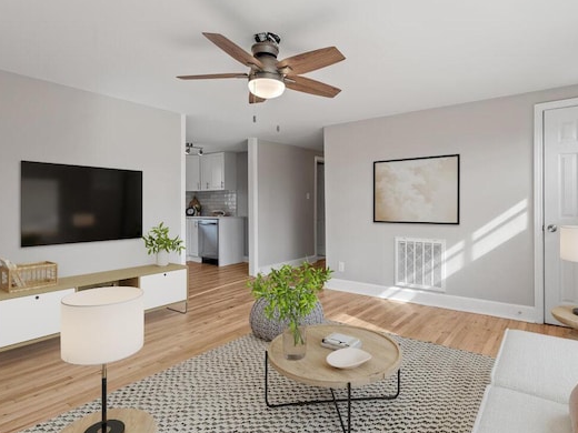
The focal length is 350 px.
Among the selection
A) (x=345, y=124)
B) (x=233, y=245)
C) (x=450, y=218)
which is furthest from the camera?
(x=233, y=245)

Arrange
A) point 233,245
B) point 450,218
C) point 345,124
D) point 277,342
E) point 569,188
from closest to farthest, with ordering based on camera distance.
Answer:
point 277,342 < point 569,188 < point 450,218 < point 345,124 < point 233,245

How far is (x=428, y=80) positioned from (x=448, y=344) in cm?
240

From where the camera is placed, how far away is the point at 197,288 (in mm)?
5294

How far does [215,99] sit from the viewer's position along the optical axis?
12.8ft

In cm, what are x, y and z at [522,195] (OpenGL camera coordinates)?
(246, 22, -354)

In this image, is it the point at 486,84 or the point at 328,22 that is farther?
the point at 486,84

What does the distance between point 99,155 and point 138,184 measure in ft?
1.57

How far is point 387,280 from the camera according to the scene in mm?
4564

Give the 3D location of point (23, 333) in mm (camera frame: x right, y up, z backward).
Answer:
(-2054, -916, -2884)

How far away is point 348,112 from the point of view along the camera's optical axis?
4376 millimetres

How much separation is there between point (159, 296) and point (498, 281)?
12.0ft

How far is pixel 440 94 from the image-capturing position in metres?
3.62

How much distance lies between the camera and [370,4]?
2067 millimetres

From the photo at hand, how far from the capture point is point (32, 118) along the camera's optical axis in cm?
336

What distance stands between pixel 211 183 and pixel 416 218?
477 cm

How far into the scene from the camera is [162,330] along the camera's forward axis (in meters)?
3.53

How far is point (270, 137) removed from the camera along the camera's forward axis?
5928mm

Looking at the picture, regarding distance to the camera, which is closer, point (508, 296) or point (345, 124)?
point (508, 296)

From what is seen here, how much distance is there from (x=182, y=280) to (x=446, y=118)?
3.56 m

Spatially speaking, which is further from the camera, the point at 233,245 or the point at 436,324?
the point at 233,245

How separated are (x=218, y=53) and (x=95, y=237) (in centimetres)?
229

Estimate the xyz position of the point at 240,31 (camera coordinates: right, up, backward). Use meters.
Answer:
(-0.32, 1.24, -2.42)
